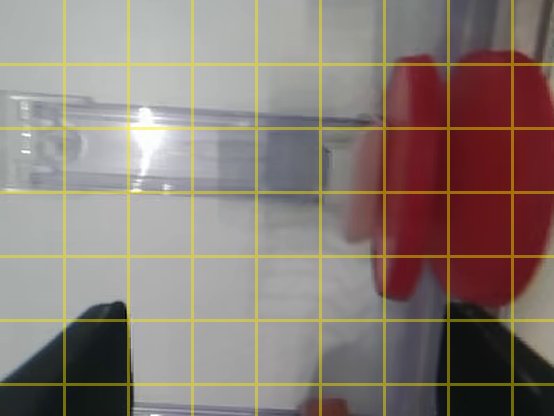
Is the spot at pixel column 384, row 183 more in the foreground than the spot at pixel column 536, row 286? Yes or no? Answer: yes
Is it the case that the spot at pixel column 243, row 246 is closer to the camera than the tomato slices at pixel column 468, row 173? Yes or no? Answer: no
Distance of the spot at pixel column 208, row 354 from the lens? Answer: ~29.3 centimeters
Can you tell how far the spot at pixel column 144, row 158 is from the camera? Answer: ~27.2 centimeters
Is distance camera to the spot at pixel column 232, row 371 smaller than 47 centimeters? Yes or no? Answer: yes
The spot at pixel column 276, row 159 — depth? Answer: ~27.1 centimeters
